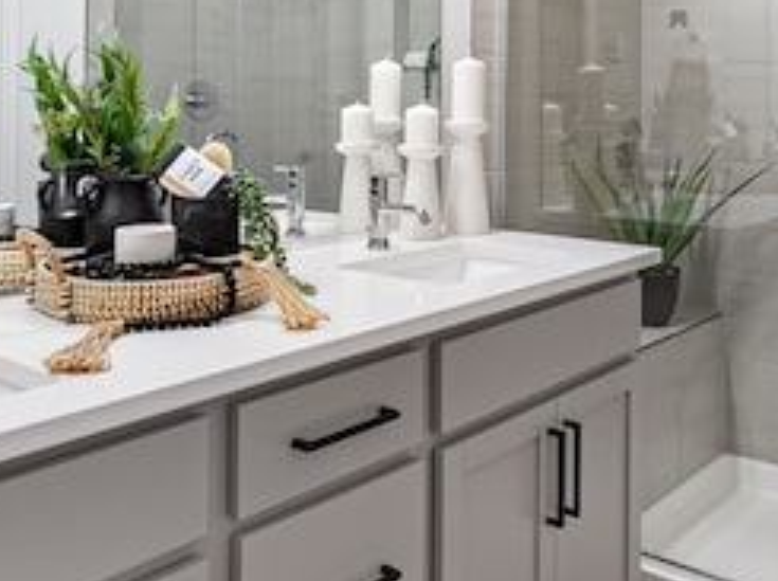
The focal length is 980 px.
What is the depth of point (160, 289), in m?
1.391
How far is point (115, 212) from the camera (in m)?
1.589
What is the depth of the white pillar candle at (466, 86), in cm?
233.6
